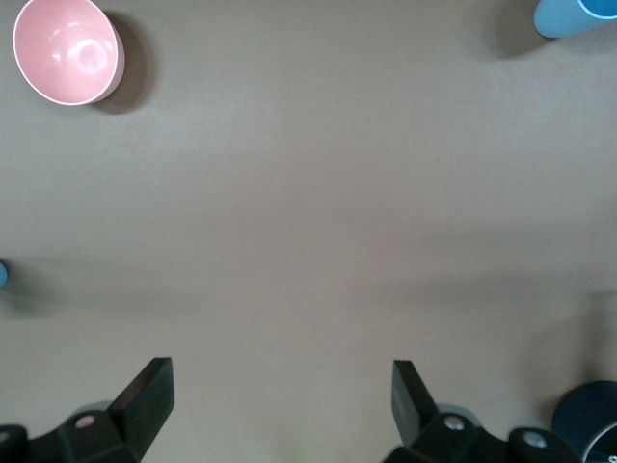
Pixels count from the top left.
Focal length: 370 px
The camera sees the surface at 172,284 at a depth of 23.1 inches.
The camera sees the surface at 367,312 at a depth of 22.9 inches.
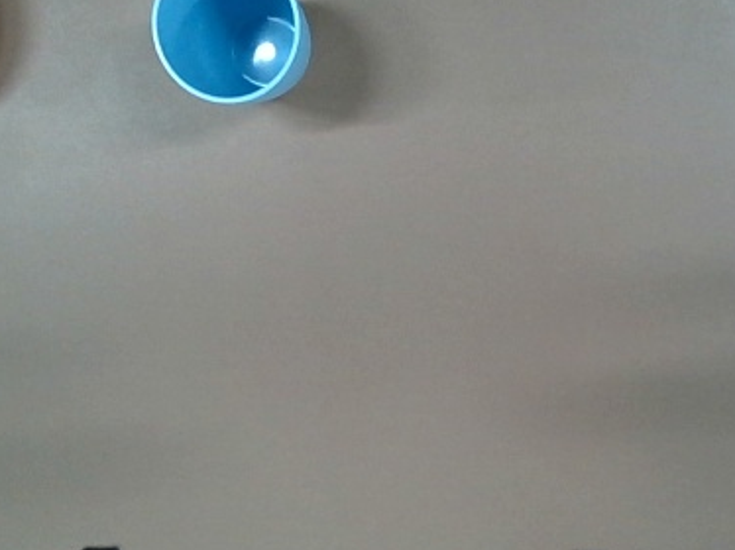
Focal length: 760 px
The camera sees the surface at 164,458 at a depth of 22.3 inches.
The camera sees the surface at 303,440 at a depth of 21.8 inches.
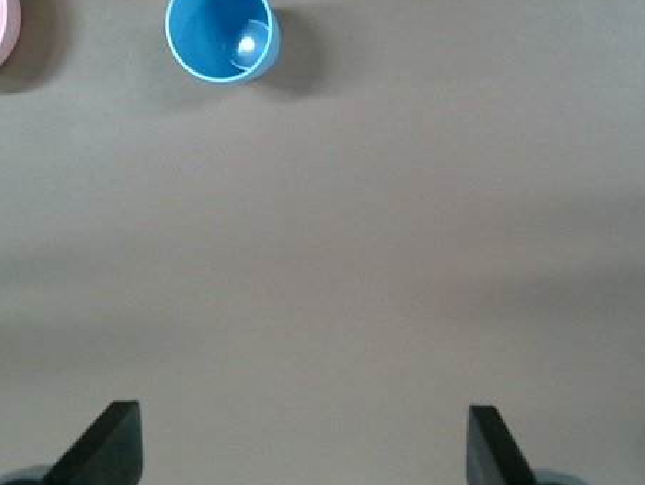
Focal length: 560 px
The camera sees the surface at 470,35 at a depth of 18.8 inches.
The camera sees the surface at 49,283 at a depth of 22.5 inches.
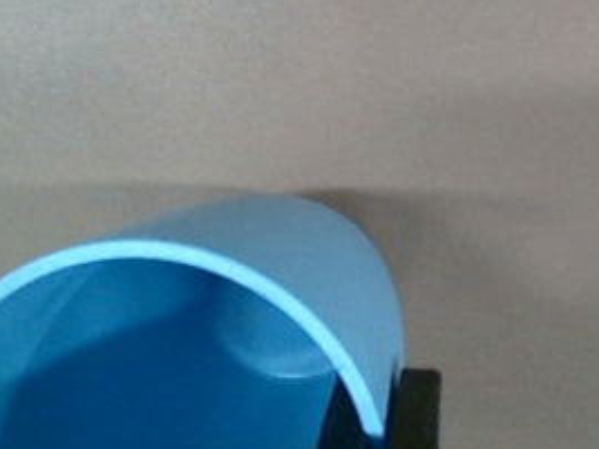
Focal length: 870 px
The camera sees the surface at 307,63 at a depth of 9.1 inches.
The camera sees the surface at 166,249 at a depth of 5.3 inches.
